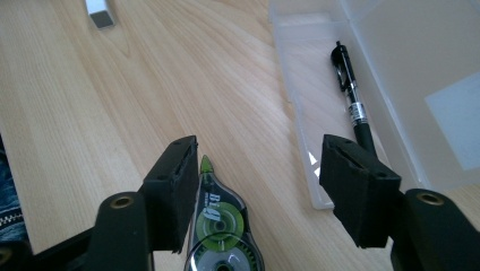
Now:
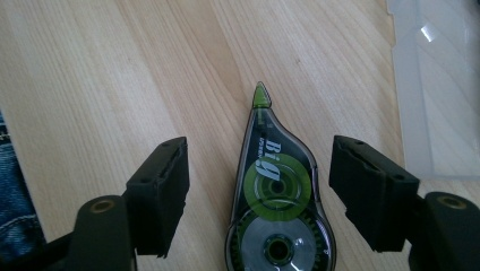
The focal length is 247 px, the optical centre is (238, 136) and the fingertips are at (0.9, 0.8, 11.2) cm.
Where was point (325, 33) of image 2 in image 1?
[249, 118]
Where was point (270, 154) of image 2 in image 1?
[213, 203]
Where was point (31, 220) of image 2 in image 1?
out of view
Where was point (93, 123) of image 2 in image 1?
[88, 197]
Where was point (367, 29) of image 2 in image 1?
[276, 113]
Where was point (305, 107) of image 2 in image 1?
[238, 169]
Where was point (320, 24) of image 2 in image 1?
[245, 112]
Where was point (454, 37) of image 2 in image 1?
[331, 112]
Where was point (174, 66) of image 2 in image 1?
[147, 150]
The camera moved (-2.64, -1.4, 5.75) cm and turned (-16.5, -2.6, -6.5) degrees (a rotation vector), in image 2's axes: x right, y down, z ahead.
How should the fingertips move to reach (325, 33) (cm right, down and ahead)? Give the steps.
In image 1: (249, 118)
Lens distortion: small
Without the rotation = (249, 118) rotated by (16.5, 2.6, 6.5) degrees = (268, 45)
Parallax in x = 268 - 325 = -57 px
Pixels from centre = 268 - 238 = 30 px
Depth = (focal length · move right - pixels from centre · move ahead) / parallax = (247 · (-2.64) - 30 · 5.75) / (-57) = (-652.08 - 172.5) / (-57) = -824.58 / (-57) = 14.5 cm
Right of the camera = (x - centre x) · depth / focal length = (325 - 238) · 14.5 / 247 = 5.1 cm
Down from the camera = (y - centre y) · depth / focal length = (33 - 136) · 14.5 / 247 = -6.0 cm
From the fingertips = (right, down, depth) - fingertips = (5.1, -6.0, 14.5) - (0.9, 0.8, 11.2) = (4.2, -6.8, 3.3) cm
Would the fingertips close on that exact spot? no
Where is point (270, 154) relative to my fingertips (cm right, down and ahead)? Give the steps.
In image 1: (213, 203)
Lens distortion: small
Without the rotation = (213, 203) rotated by (16.5, 2.6, 6.5) degrees = (222, 128)
Parallax in x = 222 - 270 = -48 px
Pixels from centre = 222 - 238 = -16 px
Depth = (focal length · move right - pixels from centre · move ahead) / parallax = (247 · (-2.64) - (-16) · 5.75) / (-48) = (-652.08 - (-92)) / (-48) = -560.08 / (-48) = 11.7 cm
Right of the camera = (x - centre x) · depth / focal length = (270 - 238) · 11.7 / 247 = 1.5 cm
Down from the camera = (y - centre y) · depth / focal length = (154 - 136) · 11.7 / 247 = 0.9 cm
From the fingertips = (right, down, depth) - fingertips = (1.5, 0.9, 11.7) - (0.9, 0.8, 11.2) = (0.6, 0.1, 0.5) cm
Would the fingertips close on that exact spot? yes
